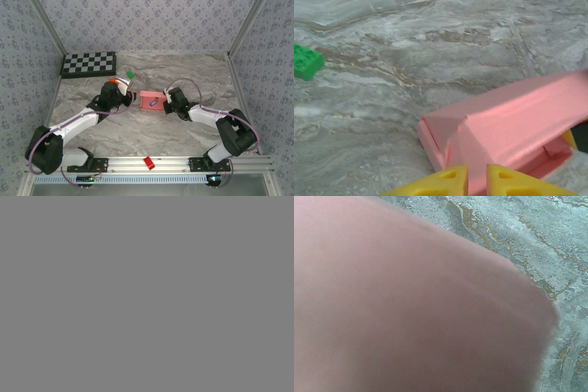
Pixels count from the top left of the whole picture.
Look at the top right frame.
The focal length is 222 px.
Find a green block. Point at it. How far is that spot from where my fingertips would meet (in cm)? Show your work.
Where the fingertips would meet: at (476, 176), depth ≈ 9.3 cm
Green block: at (304, 61), depth ≈ 25.6 cm
Ahead = object depth − fingertip depth = 25.6 − 9.3 = 16.3 cm
Right of the fingertips ≈ -19.9 cm
Down from the fingertips ≈ -7.3 cm
Total distance = √(ahead² + right² + down²) = √(16.3² + (-19.9)² + (-7.3)²) = 26.7 cm
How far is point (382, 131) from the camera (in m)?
0.254
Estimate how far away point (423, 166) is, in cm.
24.5
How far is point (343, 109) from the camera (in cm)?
25.6
